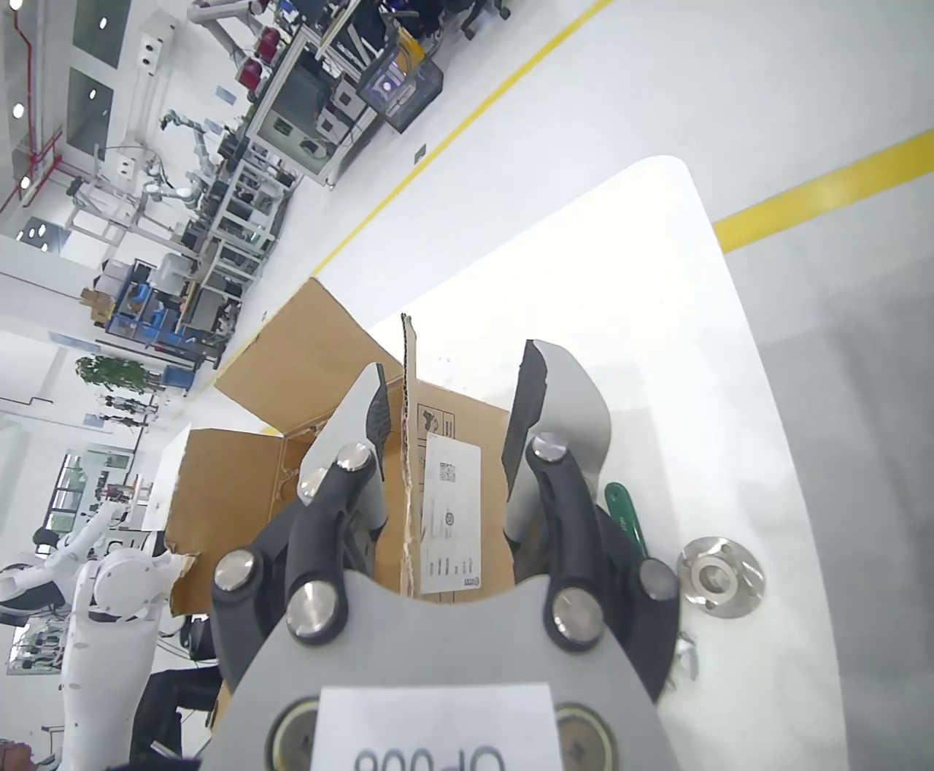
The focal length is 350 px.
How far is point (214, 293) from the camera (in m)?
4.84
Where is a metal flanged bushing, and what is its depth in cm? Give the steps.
Location: (721, 579)
Opposite edges: (721, 537), (721, 617)
Size in the image = 617 − 537 = 80 px
Actual size ≈ 5.6 cm
Depth = focal length × actual size ÷ size in the image = 350 × 5.6 ÷ 80 = 24.5 cm
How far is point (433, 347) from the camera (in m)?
0.58
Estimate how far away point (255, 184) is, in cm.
438.1
